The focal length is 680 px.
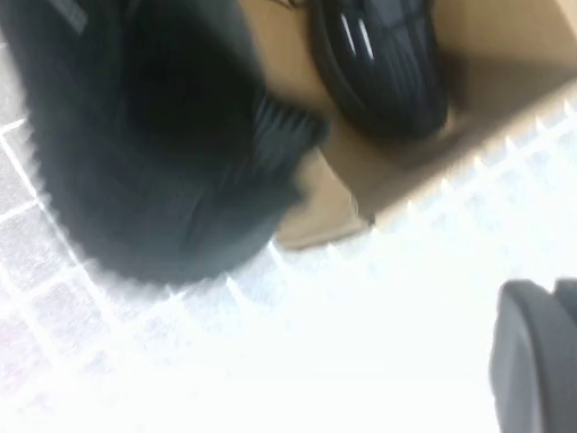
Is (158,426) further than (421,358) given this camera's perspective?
No

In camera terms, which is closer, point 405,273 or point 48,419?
point 48,419

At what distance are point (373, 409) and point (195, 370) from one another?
133 mm

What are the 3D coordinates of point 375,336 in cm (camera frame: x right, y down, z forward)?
(6.3, 8.7, 49.8)

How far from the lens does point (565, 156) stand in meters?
0.60

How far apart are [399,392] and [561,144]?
269 millimetres

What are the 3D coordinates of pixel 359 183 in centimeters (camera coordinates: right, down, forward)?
(5.3, -2.5, 50.8)

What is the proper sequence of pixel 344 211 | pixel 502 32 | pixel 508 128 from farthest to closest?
pixel 502 32 > pixel 508 128 > pixel 344 211

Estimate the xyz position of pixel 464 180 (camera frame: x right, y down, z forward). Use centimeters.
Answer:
(14.2, -2.9, 55.4)

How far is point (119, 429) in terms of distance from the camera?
419 millimetres

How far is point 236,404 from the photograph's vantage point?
0.45m

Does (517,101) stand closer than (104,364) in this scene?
No

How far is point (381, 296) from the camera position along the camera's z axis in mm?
506

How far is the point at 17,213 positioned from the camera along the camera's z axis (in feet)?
1.37

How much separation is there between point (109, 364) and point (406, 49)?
288 mm

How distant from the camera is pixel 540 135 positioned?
59.4 cm

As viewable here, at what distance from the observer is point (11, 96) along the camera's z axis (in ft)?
1.40

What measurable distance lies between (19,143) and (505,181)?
376 mm

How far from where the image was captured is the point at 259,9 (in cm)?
50.0

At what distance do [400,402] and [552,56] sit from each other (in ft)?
0.85

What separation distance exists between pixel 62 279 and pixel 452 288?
288 mm

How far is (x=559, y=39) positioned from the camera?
0.44 metres

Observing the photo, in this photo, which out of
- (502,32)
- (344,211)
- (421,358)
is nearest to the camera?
(344,211)
